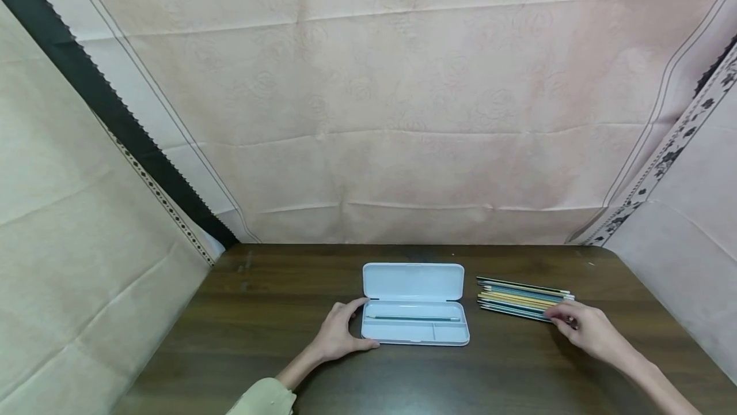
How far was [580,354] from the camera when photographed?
48.8cm

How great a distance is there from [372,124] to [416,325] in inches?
16.90

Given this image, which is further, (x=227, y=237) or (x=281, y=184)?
(x=227, y=237)

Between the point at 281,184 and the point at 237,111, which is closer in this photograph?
the point at 237,111

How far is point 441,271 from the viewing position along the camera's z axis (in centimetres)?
55.0

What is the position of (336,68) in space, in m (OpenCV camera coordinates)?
(-0.052, -0.237, 0.422)

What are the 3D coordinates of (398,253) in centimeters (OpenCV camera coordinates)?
(7.3, 13.2, 70.7)

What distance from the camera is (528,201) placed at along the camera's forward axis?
0.556 meters

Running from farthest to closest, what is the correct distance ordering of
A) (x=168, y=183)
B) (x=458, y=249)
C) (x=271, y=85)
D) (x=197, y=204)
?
1. (x=458, y=249)
2. (x=197, y=204)
3. (x=168, y=183)
4. (x=271, y=85)

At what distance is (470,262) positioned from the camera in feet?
2.184

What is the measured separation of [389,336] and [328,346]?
0.385 ft

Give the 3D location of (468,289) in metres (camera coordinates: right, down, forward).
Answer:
(0.213, 0.199, 0.597)

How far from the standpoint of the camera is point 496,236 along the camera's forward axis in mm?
678

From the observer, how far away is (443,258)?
678mm

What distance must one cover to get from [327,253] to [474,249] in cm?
38.2

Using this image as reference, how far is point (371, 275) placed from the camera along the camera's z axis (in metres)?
0.567

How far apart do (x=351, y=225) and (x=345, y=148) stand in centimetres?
24.3

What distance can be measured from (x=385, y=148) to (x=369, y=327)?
15.13 inches

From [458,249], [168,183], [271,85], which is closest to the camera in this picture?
[271,85]

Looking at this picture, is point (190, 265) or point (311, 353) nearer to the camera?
point (311, 353)

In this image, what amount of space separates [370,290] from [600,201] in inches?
20.23

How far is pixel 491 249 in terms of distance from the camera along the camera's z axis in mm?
707

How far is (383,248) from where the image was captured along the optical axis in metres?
0.722
